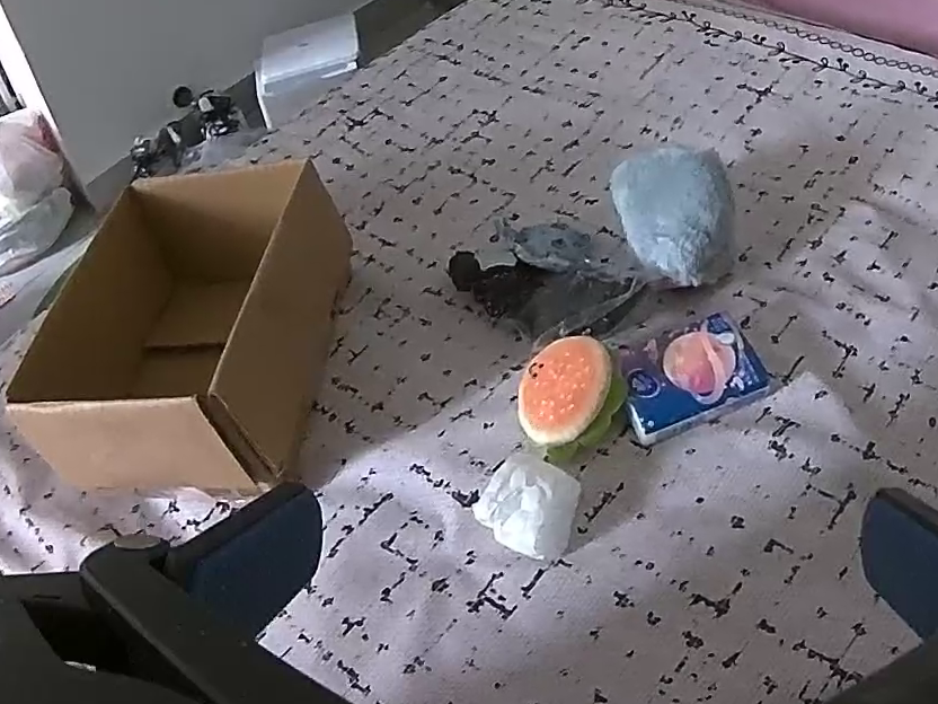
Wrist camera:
The blue tissue pack seen at (x=692, y=372) measures 7.0cm across.
The direct distance between the cardboard box seen at (x=179, y=357) and the fuzzy pale blue plush seen at (x=674, y=200) works out to 34.7cm.
A gripper closing on the fuzzy pale blue plush seen at (x=674, y=200) needs an opening of about 6.7cm.
